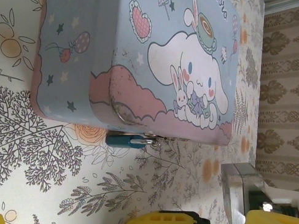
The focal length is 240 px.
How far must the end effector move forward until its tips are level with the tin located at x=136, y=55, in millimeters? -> About 51 millimeters.
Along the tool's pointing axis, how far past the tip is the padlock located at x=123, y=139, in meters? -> About 0.104 meters.
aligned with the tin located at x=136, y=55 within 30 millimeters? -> No.
